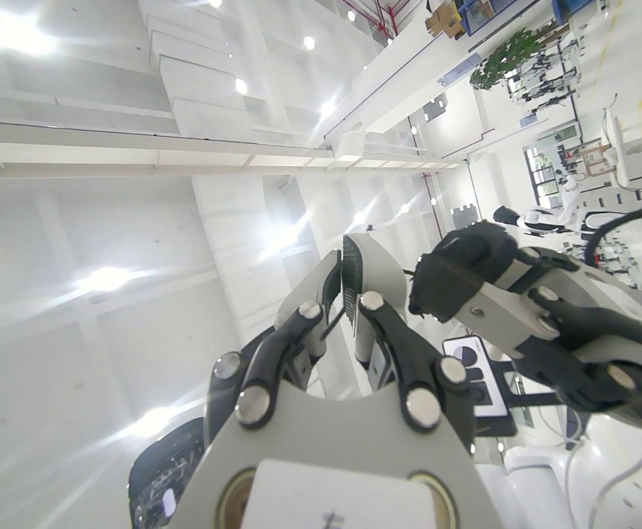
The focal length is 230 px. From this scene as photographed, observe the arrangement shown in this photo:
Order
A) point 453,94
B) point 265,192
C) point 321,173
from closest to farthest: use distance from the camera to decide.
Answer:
point 265,192, point 321,173, point 453,94

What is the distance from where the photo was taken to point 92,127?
174.73 inches

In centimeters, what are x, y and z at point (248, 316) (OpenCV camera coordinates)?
(-238.7, 178.8, 577.1)

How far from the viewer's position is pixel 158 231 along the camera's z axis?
5.005 m

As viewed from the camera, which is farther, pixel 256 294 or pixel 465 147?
pixel 465 147

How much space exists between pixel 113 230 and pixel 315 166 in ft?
16.501

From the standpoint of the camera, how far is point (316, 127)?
280.37 inches

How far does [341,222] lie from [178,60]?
5.843m

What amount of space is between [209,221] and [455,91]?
400.92 inches

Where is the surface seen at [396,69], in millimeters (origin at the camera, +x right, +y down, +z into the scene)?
(1328, -4201, 5261)

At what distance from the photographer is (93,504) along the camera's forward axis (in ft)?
12.635

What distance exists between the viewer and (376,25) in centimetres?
941.8

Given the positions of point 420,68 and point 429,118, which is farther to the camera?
point 429,118

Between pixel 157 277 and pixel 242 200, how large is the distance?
102.13 inches

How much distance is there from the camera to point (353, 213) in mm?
7768

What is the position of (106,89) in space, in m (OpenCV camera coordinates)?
(-5.057, -3.419, 4.811)

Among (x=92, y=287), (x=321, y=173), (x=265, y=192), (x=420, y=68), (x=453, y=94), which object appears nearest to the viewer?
(x=92, y=287)

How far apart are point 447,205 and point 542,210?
8.733 meters

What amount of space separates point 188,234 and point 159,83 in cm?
377.9

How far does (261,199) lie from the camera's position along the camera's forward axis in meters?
6.301

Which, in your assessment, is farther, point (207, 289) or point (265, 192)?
point (265, 192)

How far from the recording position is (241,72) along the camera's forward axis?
6295 mm

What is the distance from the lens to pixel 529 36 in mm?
3983
